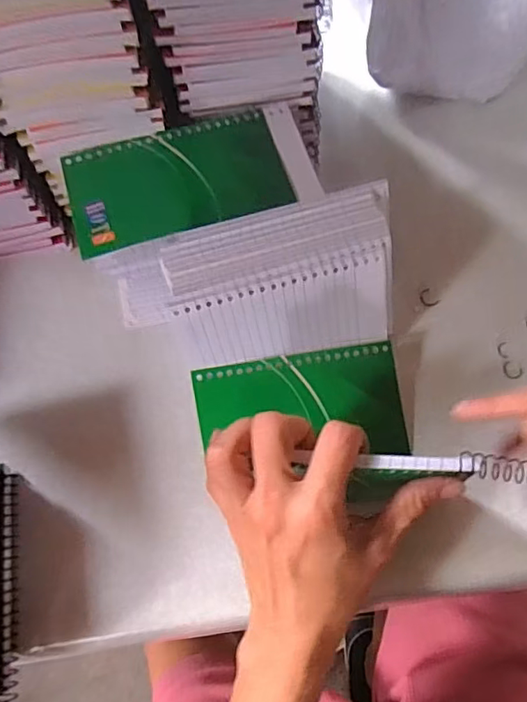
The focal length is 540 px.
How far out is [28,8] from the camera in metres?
0.30

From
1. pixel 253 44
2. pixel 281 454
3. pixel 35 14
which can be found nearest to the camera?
pixel 281 454

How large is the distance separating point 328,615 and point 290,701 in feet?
0.14

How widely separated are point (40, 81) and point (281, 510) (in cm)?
27.1

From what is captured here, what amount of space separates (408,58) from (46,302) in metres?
0.33

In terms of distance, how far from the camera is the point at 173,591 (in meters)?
0.32

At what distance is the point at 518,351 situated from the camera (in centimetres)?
36.3

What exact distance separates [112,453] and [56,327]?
105mm

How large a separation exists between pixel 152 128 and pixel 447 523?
1.012ft

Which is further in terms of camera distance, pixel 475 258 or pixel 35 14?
pixel 475 258

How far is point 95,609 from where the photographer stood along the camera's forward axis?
0.32 meters

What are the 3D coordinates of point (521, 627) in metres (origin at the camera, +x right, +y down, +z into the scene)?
(0.218, 0.234, 0.415)

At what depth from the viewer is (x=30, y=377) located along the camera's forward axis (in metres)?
0.39

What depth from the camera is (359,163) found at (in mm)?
445

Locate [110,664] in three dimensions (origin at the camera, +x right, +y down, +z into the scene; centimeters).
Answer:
(-29.0, 59.8, 100.2)

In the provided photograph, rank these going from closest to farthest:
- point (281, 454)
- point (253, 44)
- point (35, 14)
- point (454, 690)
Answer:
point (281, 454) < point (35, 14) < point (253, 44) < point (454, 690)

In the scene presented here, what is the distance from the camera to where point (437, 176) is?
1.416 ft

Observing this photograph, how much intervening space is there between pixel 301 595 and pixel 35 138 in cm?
31.0

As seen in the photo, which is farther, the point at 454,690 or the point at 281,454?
the point at 454,690

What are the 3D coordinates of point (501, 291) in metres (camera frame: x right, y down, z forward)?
(0.172, -0.042, 0.384)

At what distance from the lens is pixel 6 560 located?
0.33 metres

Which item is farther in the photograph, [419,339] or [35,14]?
[419,339]

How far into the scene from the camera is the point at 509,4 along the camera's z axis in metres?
0.37
